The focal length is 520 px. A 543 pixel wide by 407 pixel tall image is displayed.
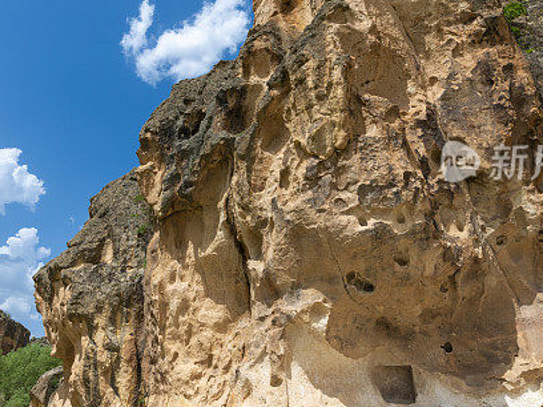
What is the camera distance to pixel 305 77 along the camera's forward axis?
13.3 meters

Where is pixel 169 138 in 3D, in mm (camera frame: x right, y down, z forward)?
(-3811, -2413, 18983)

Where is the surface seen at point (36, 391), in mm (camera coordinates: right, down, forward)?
(-13353, 10638, 29097)

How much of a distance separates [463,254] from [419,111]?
3.76 meters

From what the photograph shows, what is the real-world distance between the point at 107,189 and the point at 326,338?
15.7 metres

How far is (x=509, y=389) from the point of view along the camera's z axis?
1276 centimetres

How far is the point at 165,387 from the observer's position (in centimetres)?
1535

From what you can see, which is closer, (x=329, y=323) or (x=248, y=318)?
(x=329, y=323)

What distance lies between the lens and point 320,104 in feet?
42.5

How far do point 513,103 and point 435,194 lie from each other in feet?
12.1

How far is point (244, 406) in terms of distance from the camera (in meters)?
12.8

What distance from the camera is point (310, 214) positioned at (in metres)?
12.5

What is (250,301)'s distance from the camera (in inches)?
580

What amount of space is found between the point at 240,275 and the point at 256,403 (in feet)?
12.6

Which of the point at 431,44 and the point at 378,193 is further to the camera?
the point at 431,44

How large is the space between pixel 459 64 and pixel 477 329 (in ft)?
22.6

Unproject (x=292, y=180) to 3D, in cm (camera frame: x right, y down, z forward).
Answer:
(47, -61, 1328)

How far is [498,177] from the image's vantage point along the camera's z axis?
45.8 feet

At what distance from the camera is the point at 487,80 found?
47.4 feet

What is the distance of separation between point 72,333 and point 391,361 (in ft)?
40.3
